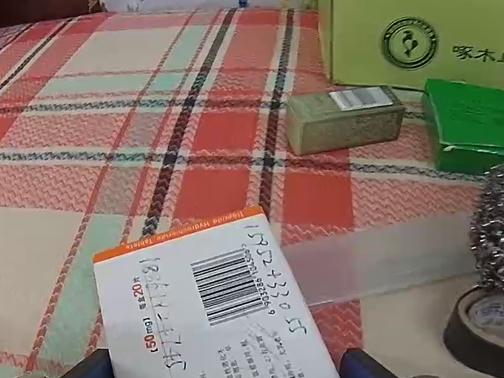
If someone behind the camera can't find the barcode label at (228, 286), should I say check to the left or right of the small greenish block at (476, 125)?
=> left
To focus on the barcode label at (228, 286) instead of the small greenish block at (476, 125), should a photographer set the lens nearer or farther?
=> nearer
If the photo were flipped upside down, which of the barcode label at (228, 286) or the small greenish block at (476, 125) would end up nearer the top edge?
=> the barcode label
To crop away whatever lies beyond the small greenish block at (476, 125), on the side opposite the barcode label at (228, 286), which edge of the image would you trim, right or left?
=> right
